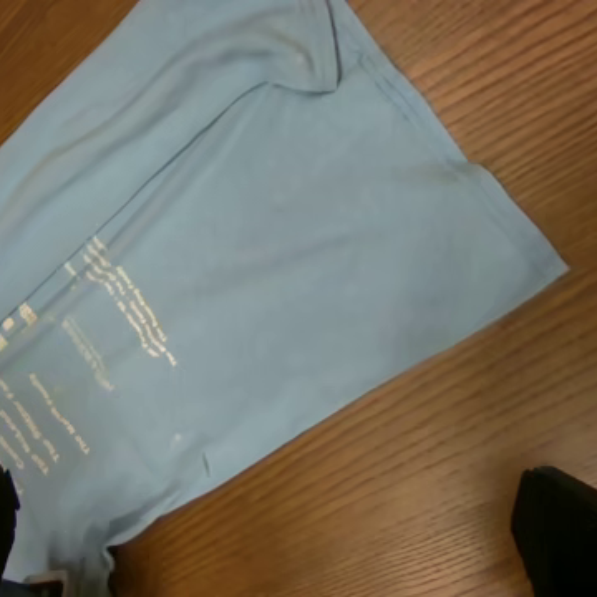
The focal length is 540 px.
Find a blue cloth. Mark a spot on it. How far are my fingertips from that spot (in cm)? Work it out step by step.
Where the fingertips would meet: at (262, 494), depth ≈ 9.5 cm
Blue cloth: at (229, 237), depth ≈ 39.2 cm
Forward = object depth - fingertip depth = 39.2 - 9.5 = 29.7 cm
Right of the fingertips ≈ -2.5 cm
Down from the fingertips ≈ -7.7 cm
Distance = √(forward² + right² + down²) = √(29.7² + (-2.5)² + (-7.7)²) = 30.8 cm
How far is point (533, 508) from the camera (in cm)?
9.0
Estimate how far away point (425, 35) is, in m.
0.333
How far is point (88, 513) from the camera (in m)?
0.470
